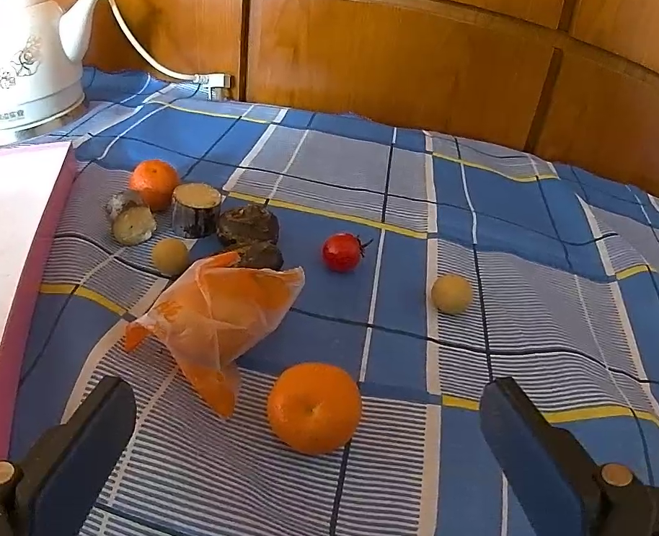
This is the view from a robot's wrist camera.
(1) What distance separates the surface at <106, 299> from the blue plaid tablecloth at <533, 252>?
[A] 984mm [B] 564mm [C] 323mm
Solution: C
(2) What distance separates the surface at <555, 407> from the surface at <536, 314>?
[A] 168mm [B] 82mm [C] 40mm
Solution: B
(3) What distance separates the surface at <361, 52> from the surface at <264, 358>?
[A] 409mm [B] 747mm
Solution: A
(4) What distance separates the surface at <7, 241> from the surface at <551, 83>?
[A] 894mm [B] 596mm
Solution: B
(5) Which has more distance from the camera: the surface at <551, 83> or the blue plaid tablecloth at <533, 252>?
[A] the blue plaid tablecloth at <533, 252> [B] the surface at <551, 83>
Solution: B
(6) Give the depth of the surface at <555, 407> relative to the camera.
[A] 78mm [B] 225mm [C] 133mm
Solution: B
(7) What's the distance to the surface at <536, 314> from the camera position?
[A] 954mm [B] 1729mm [C] 526mm [D] 290mm
Solution: D
